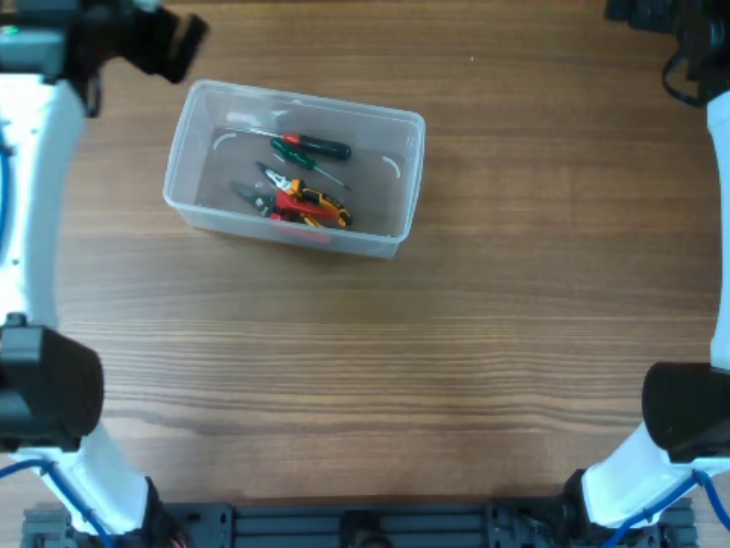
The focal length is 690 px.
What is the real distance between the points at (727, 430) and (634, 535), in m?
0.28
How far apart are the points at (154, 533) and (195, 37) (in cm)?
49.0
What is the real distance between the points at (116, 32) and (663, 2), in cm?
47.0
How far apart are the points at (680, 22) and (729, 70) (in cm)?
8.4
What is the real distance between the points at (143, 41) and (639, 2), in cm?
44.6
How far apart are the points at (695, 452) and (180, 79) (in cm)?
55.3
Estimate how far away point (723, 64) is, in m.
0.45
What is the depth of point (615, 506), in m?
0.63
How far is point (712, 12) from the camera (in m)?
0.45
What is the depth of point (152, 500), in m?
0.70
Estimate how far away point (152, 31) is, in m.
0.65
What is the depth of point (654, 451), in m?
0.54
